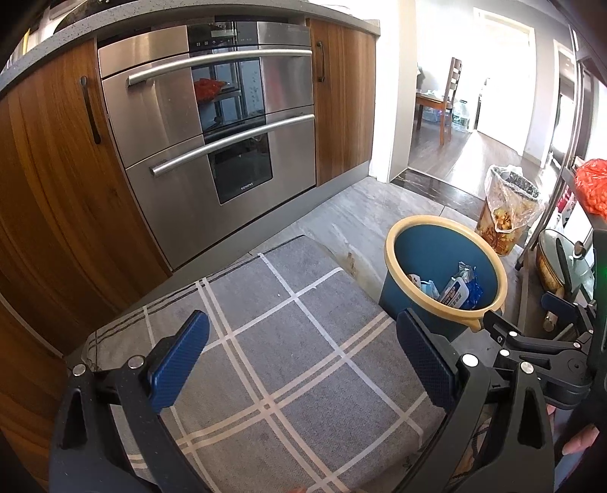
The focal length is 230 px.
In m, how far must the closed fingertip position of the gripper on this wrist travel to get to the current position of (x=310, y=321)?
0.214

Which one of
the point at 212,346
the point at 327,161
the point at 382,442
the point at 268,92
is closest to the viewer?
the point at 382,442

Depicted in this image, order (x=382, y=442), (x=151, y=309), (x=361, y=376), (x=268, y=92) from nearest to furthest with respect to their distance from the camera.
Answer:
(x=382, y=442) → (x=361, y=376) → (x=151, y=309) → (x=268, y=92)

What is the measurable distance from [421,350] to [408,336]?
0.52 inches

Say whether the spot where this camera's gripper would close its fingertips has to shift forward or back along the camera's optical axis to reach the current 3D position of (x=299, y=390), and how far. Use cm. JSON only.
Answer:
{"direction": "forward", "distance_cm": 12.7}

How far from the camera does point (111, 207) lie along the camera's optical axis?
1.228 feet

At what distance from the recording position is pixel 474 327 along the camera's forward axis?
0.849 feet

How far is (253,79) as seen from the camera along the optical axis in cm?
47.4

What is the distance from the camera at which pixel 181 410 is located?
0.229 metres

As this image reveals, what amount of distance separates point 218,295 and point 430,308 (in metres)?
0.333

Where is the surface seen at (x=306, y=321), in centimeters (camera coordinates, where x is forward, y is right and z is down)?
(33.3, 0.8, 10.6)

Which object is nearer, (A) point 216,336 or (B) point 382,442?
(B) point 382,442

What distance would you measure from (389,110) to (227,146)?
0.777 m

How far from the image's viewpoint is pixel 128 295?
1.601 feet

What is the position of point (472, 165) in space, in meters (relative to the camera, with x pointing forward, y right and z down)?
(1.385, 1.351, -0.660)

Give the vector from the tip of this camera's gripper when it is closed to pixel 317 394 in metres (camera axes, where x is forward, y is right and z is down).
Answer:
(0.121, 0.022, 0.147)

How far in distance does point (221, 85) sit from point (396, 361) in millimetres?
643

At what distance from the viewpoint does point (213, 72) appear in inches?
15.45

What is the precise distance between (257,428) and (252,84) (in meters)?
0.694

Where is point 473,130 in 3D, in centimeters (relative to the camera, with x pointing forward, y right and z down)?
(235.4, 248.5, -170.6)

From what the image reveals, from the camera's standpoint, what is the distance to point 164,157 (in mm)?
424

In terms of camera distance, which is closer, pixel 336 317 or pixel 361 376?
pixel 361 376

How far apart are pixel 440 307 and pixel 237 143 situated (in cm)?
57.2

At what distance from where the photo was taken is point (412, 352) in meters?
0.089

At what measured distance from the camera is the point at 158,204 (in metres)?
0.466

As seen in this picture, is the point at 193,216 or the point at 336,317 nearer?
the point at 336,317

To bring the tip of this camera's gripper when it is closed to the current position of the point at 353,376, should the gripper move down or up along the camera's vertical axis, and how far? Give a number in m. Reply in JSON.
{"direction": "down", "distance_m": 0.130}
